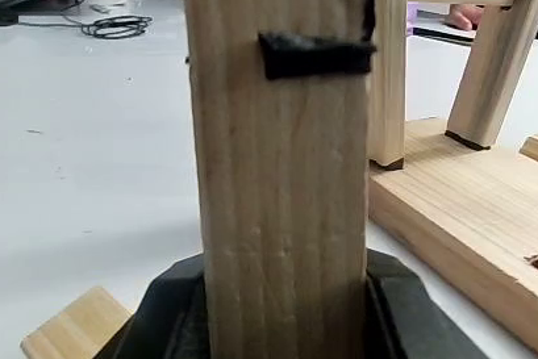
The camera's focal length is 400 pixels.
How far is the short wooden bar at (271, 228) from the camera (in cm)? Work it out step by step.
Real size ~ 2.9 cm
Edges: (200, 228), (365, 228)
Size in pixels = 365 - 200 = 165 px
Distance = focal length * real size / size in pixels = 400 * 2.9 / 165 = 7.0 cm
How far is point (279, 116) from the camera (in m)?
0.066
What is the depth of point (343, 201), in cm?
6.9
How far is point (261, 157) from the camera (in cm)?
6.7
